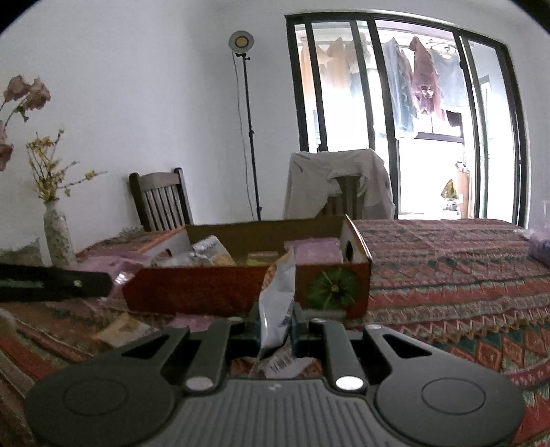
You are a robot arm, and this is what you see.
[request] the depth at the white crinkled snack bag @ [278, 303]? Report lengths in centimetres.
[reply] Approximately 12.3 cm.
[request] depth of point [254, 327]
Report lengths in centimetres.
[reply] Approximately 9.5 cm.
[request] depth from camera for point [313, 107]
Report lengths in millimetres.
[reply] Approximately 1886 mm.
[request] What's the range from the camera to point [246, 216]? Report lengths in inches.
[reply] Approximately 81.2 in.
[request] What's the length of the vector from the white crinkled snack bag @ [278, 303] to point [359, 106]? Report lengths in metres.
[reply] Approximately 2.238 m.
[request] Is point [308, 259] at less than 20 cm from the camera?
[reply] No.
